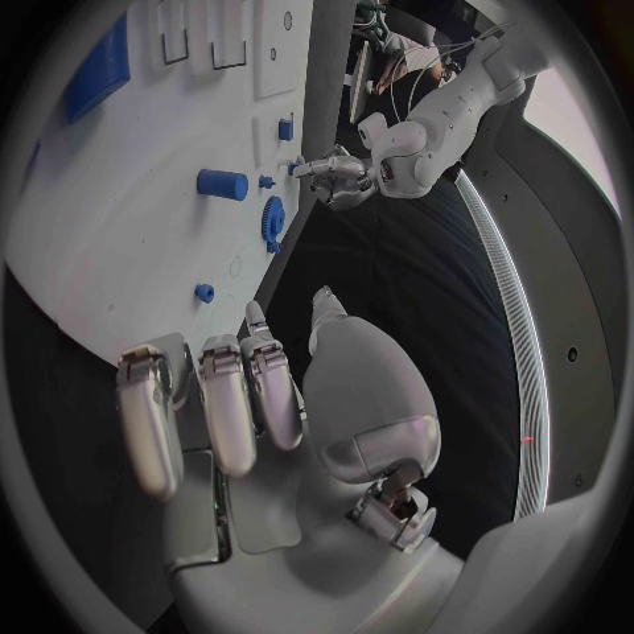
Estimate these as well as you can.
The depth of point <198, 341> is 17.4 cm.
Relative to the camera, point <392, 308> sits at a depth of 82.7 cm.
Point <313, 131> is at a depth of 33.5 cm.
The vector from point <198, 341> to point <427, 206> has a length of 193.1 cm.
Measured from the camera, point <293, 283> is 79.8 cm away.
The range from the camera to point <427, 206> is 137.1 cm.
